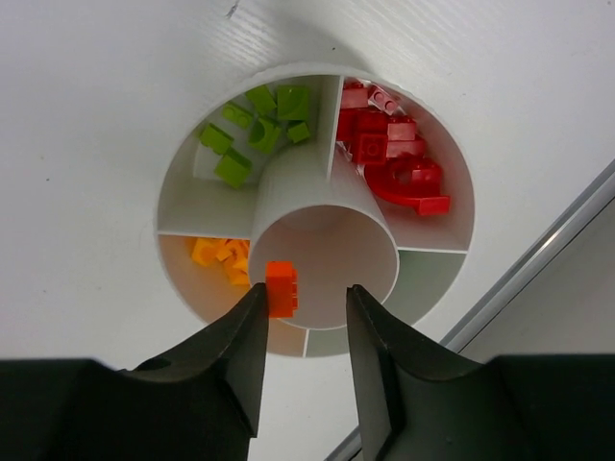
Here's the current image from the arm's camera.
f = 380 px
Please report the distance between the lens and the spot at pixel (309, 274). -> It's 8.0 in away.
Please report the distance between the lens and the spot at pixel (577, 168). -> It's 10.6 in away.
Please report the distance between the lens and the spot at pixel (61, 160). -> It's 9.5 in away.
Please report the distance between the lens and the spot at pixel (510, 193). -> It's 10.8 in away.
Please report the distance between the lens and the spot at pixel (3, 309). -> It's 11.5 in away.
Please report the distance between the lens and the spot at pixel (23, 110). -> It's 8.8 in away.
